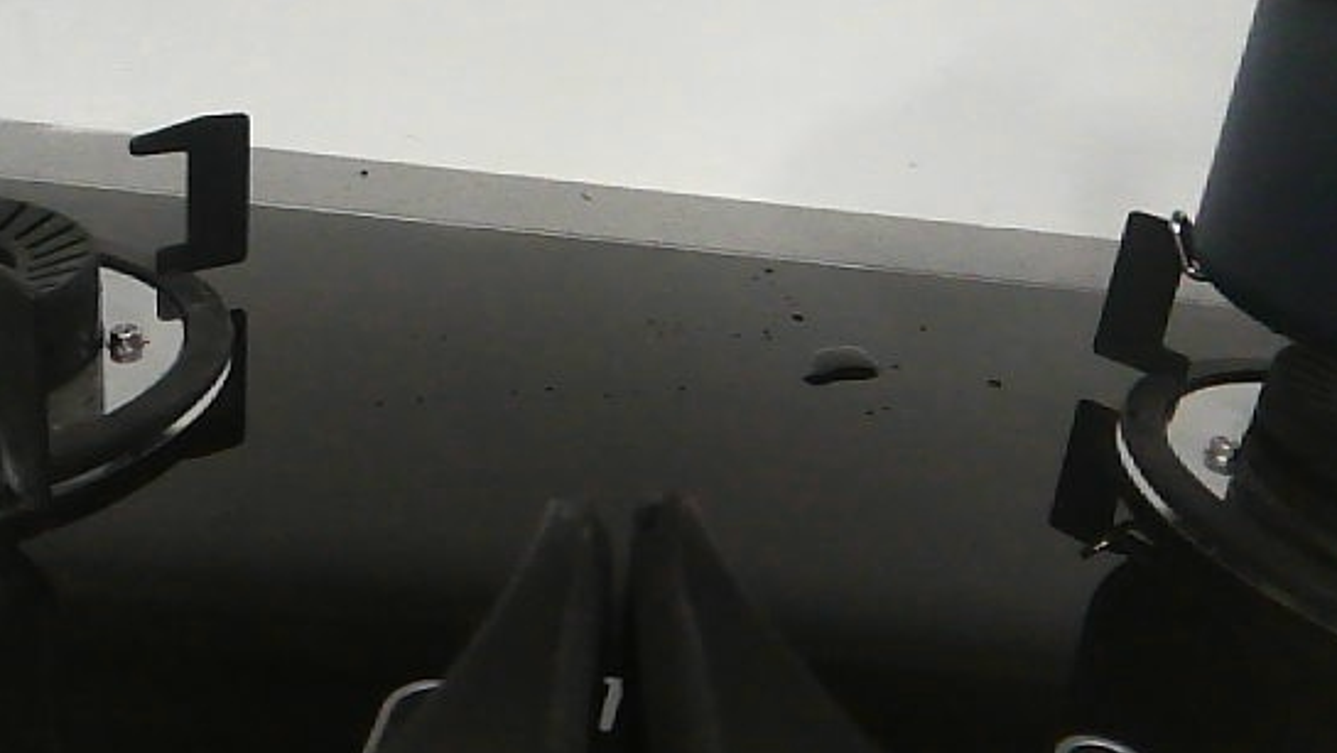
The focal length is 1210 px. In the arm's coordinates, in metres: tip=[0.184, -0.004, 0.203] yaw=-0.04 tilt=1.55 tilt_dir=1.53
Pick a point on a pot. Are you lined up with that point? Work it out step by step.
Pot: pixel (1316, 145)
Where the gripper would land if it went straight down: below the picture
Offset right in the picture ≈ 0.165 m
Offset up in the picture ≈ 0.178 m
Picture right, in the arm's axes = (cos(yaw), sin(yaw)) = (cos(-0.04), sin(-0.04)) = (0.999, -0.040)
Picture up, in the arm's axes = (-sin(yaw), cos(yaw)) = (0.040, 0.999)
Move = offset right × picture right + offset up × picture up = 0.165 × (0.999, -0.040) + 0.178 × (0.040, 0.999) = (0.172, 0.171) m
Goal = tip + move = (0.184, -0.004) + (0.172, 0.171) = (0.356, 0.167) m
Distance to move = √(0.172² + 0.171²) = 0.243 m
Lined up (within 0.02 m)? 0.243 ≥ 0.02, so no
